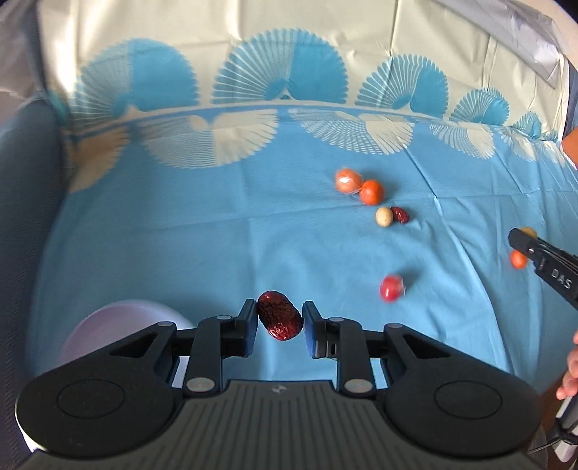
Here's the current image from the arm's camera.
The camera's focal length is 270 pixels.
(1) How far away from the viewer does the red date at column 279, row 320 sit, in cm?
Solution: approx. 13.3 centimeters
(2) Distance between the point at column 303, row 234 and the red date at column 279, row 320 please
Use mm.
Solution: approx. 233 millimeters
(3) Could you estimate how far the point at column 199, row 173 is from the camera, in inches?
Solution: approx. 16.2 inches
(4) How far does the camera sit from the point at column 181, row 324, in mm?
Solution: approx. 258 millimeters
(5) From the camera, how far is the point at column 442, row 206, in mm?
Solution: approx. 399 millimeters
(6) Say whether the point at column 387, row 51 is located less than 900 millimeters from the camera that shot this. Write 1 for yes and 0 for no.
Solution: 1
